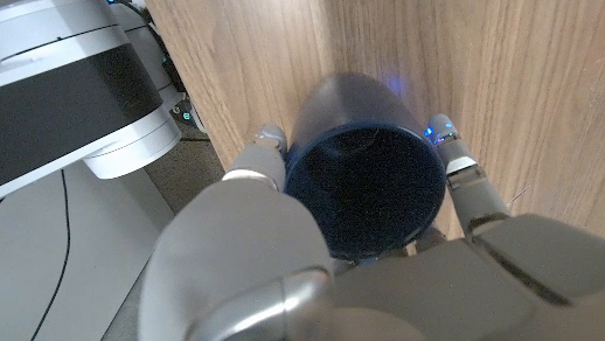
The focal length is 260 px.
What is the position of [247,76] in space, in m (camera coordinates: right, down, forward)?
(-0.041, -0.065, 0.204)

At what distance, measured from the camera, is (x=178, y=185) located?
141.4cm

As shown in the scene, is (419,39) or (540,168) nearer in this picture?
(419,39)

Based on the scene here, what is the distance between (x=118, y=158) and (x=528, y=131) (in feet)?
1.739

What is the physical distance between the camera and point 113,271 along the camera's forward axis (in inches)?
43.29

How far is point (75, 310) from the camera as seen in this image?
0.936 metres

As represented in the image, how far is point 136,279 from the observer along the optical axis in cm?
119.2

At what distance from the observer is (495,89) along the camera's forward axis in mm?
197

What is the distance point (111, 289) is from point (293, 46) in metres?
1.288

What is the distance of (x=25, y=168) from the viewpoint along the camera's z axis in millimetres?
357

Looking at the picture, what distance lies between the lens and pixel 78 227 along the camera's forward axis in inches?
39.88

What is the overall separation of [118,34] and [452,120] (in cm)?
47.2

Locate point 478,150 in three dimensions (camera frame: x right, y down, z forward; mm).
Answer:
(156, -16, 224)

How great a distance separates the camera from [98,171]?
442mm

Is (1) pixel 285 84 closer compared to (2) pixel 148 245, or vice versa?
(1) pixel 285 84

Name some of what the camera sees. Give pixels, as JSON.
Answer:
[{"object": "cup", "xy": [367, 185]}]

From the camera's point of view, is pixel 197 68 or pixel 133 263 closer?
pixel 197 68

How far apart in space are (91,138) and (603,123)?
583 millimetres
